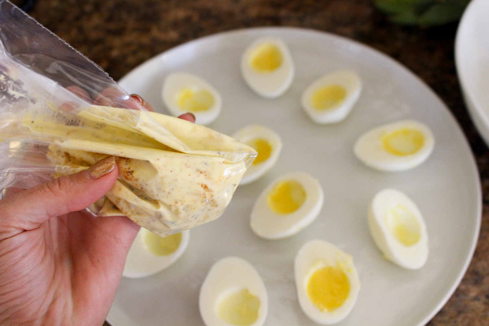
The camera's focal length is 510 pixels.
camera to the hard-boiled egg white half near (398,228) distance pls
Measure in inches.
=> 12.5 inches
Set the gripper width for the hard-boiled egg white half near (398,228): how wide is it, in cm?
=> 3.3 centimeters
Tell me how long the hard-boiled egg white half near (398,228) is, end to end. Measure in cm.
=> 5.2 centimeters
